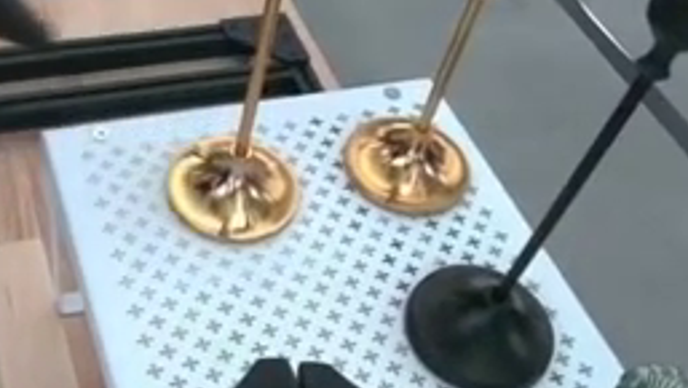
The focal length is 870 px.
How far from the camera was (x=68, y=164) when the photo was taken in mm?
423

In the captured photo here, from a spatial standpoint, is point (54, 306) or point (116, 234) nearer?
point (116, 234)

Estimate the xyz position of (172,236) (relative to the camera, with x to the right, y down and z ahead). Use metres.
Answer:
(-0.083, 0.021, 0.408)

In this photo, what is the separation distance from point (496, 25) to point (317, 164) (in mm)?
2017

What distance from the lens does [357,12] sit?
226.4 cm

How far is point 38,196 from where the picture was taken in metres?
0.596

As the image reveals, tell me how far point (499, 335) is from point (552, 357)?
0.036m

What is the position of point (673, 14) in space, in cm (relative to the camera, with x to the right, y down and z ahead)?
(9.4, -5.2, 27.4)

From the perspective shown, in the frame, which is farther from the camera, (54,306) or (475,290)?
(54,306)

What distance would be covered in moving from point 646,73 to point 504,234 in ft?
0.582

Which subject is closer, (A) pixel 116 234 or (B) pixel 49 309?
(A) pixel 116 234

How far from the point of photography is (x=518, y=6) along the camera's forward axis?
8.114ft

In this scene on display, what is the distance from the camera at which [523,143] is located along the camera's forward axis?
6.907ft

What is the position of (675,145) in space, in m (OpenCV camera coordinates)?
(0.782, -0.110, 2.229)

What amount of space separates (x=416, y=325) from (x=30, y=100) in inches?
15.13

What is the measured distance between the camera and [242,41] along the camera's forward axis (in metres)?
0.723

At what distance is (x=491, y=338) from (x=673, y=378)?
0.099 metres

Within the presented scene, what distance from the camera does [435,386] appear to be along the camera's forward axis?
0.389m

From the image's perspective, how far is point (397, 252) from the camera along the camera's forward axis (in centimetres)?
43.5

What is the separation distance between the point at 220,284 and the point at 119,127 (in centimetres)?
11.1

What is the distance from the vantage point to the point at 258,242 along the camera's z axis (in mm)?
419
